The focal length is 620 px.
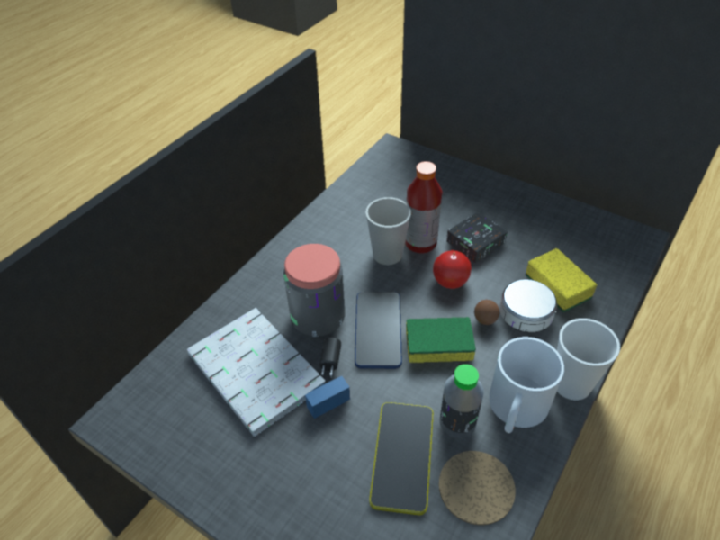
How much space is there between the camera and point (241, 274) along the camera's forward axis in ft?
3.484

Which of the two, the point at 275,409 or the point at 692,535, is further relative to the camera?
the point at 692,535

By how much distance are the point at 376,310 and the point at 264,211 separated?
20.21 inches

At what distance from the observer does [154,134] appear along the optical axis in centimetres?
251.5

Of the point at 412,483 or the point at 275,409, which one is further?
the point at 275,409

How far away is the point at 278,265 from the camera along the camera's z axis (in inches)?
42.32

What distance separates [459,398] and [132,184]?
25.25 inches

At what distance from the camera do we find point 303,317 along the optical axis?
93.1cm

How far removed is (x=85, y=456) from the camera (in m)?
1.208

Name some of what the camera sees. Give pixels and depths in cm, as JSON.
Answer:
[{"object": "book", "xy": [256, 370], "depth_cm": 90.8}, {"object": "jar", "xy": [314, 289], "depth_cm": 88.8}, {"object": "mug", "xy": [528, 372], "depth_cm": 89.2}, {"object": "sponge", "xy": [440, 339], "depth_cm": 92.4}]

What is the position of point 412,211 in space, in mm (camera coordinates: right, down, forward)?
(87, -96, 1028)

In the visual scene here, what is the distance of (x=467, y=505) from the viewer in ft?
2.544

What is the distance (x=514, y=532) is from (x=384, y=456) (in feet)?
0.600

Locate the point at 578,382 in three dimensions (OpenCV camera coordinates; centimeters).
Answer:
(29.6, 15.3, 84.1)

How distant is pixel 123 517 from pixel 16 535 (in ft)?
0.845

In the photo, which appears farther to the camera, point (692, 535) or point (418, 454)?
point (692, 535)

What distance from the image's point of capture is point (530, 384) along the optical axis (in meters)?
0.894

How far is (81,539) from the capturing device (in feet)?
4.627
